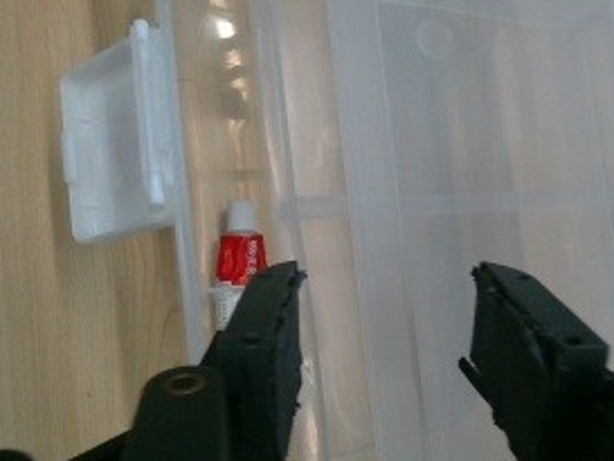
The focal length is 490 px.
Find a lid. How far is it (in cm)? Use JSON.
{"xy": [115, 100], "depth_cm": 18.1}
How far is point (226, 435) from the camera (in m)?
0.060
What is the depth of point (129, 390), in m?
0.233
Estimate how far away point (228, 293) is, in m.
0.235
